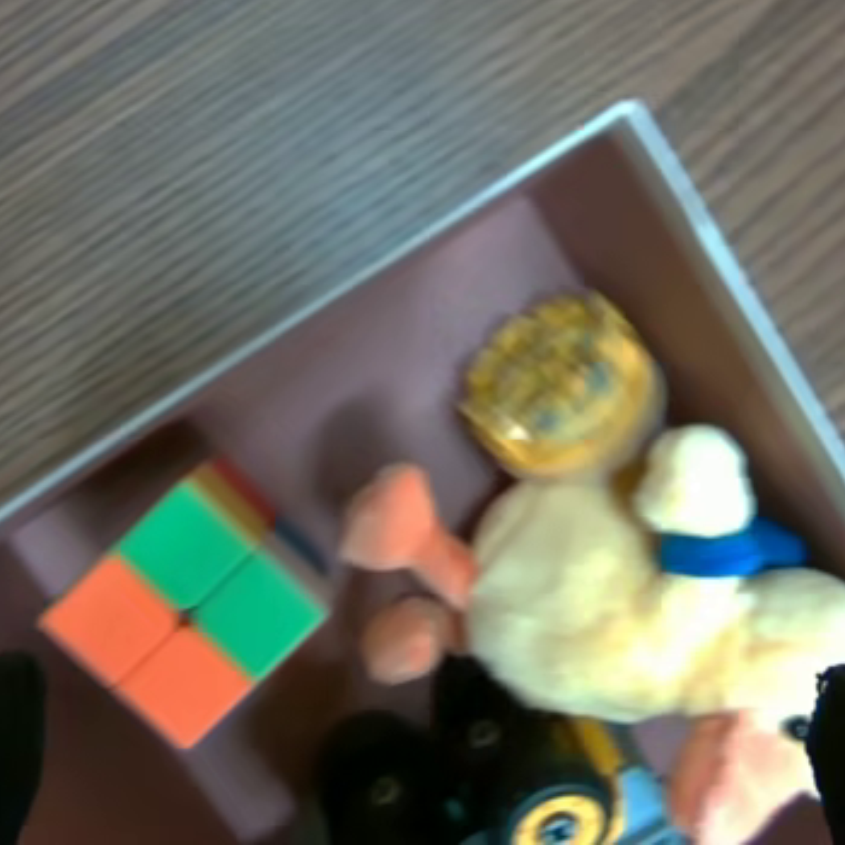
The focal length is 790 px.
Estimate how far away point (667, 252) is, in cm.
16.9
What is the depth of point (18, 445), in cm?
23.5
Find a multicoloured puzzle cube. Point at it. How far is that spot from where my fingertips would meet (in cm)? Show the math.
Where the fingertips would meet: at (423, 691), depth ≈ 9.5 cm
Multicoloured puzzle cube: at (191, 612), depth ≈ 18.9 cm
Forward = object depth − fingertip depth = 18.9 − 9.5 = 9.4 cm
Right of the fingertips ≈ -5.7 cm
Down from the fingertips ≈ 1.4 cm
Straight-line distance = √(forward² + right² + down²) = √(9.4² + (-5.7)² + 1.4²) = 11.1 cm
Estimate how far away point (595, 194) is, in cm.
18.4
